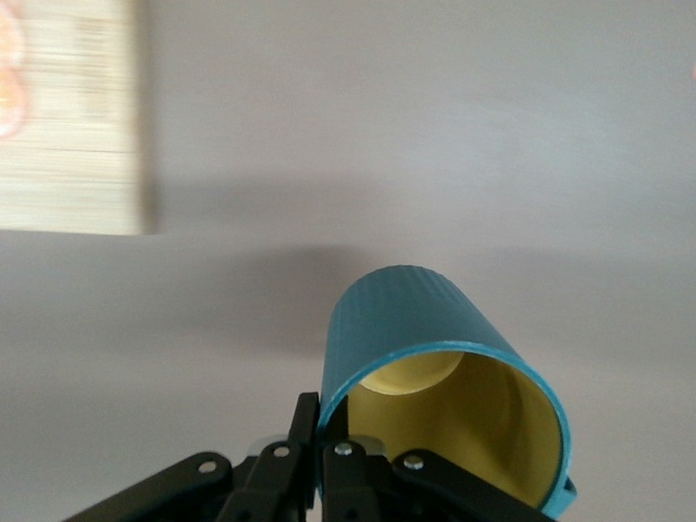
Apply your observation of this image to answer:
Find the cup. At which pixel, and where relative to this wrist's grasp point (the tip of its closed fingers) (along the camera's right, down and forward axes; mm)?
(436, 381), offset (56, 3, 59)

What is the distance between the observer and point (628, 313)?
33.3cm

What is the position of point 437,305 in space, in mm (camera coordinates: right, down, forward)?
(33, 16, 158)

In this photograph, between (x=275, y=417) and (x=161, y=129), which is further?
(x=275, y=417)

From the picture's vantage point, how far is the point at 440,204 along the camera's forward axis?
32.0 cm

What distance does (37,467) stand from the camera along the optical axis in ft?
1.264

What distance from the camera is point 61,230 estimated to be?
0.321 meters

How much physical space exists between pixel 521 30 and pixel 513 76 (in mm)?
30

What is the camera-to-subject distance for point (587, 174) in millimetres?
311

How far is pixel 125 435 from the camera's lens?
0.375m

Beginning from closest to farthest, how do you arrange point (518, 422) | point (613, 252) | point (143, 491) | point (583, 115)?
1. point (143, 491)
2. point (518, 422)
3. point (583, 115)
4. point (613, 252)

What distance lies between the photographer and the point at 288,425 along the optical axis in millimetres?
366

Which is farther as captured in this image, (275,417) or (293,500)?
(275,417)

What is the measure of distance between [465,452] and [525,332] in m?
0.185

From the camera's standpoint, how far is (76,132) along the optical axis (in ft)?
0.992

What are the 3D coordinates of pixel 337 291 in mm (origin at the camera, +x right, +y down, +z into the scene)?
(-10, 23, 338)

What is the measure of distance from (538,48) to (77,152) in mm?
341

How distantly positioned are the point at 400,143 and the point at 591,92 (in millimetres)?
140
